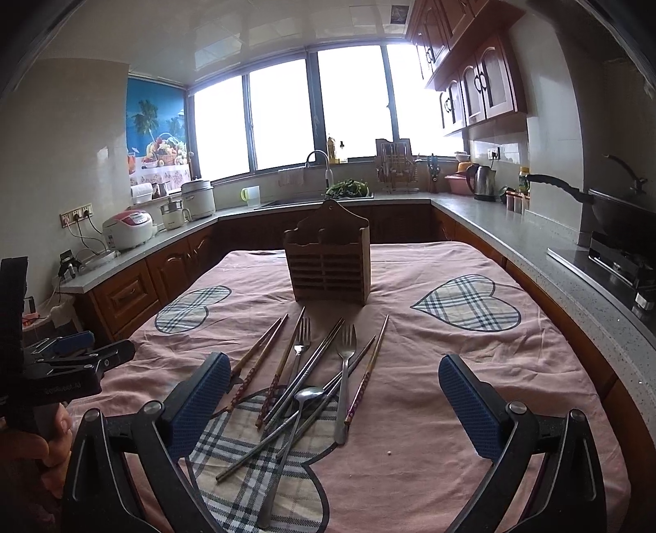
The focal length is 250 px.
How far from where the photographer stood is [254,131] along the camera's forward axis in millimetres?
2015

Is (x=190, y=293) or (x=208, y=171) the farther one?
(x=208, y=171)

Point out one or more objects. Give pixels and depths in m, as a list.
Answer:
- spoon (293, 435): 0.218 m

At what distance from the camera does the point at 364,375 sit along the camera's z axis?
288 millimetres

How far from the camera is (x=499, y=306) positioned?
37.6 centimetres

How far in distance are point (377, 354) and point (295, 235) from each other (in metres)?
0.276

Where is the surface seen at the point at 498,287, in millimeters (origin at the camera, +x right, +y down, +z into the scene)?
(332, 12, 432)

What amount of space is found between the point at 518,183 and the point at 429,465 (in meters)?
1.533

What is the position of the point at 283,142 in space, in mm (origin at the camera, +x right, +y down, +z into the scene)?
(-454, -1277, 2036)

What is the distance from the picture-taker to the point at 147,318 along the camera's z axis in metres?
1.005

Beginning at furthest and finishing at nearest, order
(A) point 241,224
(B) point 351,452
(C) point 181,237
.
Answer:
(A) point 241,224 → (C) point 181,237 → (B) point 351,452

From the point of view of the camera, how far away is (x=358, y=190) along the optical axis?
1626 mm

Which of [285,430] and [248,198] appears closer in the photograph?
[285,430]

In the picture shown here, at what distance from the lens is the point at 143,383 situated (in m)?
0.279

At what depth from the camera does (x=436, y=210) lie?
1.245m

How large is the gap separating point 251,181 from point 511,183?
2.011 meters

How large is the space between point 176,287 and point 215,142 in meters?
1.705

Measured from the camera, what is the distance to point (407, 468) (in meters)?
0.176
